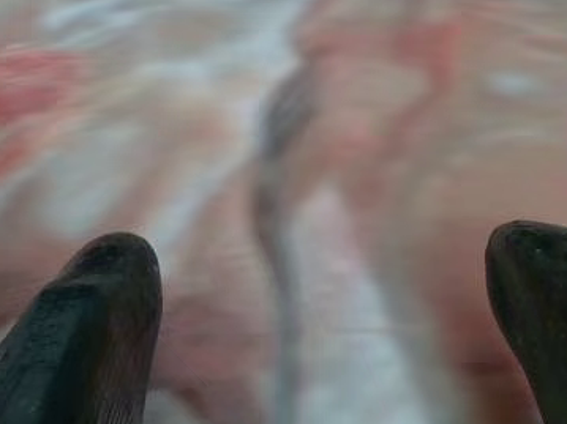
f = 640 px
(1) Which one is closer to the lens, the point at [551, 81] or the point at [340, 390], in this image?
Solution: Closer: the point at [340, 390]
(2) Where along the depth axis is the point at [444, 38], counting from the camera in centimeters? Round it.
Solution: Roughly 20cm.
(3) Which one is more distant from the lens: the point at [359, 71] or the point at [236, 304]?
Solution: Farther: the point at [359, 71]
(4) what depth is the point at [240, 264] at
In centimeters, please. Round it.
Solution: Around 14cm.
